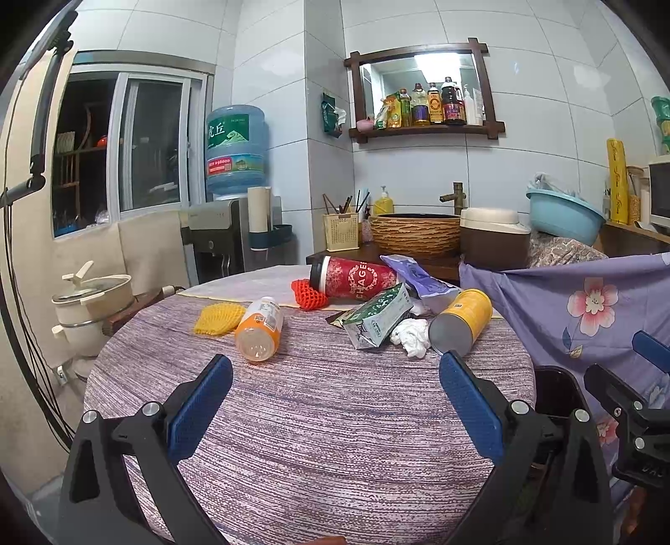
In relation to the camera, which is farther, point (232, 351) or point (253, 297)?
point (253, 297)

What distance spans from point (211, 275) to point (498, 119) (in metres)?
1.49

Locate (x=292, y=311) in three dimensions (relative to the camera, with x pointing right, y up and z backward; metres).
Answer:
(-0.084, -0.058, -0.495)

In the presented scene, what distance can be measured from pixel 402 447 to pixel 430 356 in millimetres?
162

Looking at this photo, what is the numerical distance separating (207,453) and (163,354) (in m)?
0.22

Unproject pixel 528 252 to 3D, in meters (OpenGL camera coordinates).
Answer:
(0.657, 0.098, -0.694)

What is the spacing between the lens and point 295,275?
2.352 ft

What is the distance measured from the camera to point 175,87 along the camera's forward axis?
2.607ft

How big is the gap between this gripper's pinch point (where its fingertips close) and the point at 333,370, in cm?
20.1

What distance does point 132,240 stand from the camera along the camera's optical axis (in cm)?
78.5

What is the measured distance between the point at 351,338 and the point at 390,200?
0.98 m

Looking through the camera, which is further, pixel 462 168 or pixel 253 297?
pixel 462 168

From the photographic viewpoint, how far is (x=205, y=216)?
0.92 m

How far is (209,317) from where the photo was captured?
1.406ft

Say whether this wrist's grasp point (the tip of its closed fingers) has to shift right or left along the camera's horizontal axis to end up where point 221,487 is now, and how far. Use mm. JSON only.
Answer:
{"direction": "left", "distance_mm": 94}

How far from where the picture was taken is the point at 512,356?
298 mm

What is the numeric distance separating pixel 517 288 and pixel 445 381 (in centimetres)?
69.1

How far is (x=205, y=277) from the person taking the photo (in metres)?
1.05

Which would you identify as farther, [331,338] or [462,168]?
[462,168]

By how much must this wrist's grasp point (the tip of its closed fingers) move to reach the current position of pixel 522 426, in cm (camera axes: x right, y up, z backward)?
(5.6, -0.9, 7.7)

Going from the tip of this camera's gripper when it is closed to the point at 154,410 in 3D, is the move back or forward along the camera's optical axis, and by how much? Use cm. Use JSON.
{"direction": "back", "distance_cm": 6.9}

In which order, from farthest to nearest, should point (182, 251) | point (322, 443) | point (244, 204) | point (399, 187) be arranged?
1. point (399, 187)
2. point (182, 251)
3. point (244, 204)
4. point (322, 443)

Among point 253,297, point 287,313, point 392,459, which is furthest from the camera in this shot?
point 253,297

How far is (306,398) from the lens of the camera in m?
0.27

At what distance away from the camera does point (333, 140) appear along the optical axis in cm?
107.6

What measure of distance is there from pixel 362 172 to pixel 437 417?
1.25 metres

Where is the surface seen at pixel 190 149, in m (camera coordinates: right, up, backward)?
(-0.700, 0.636, -0.973)
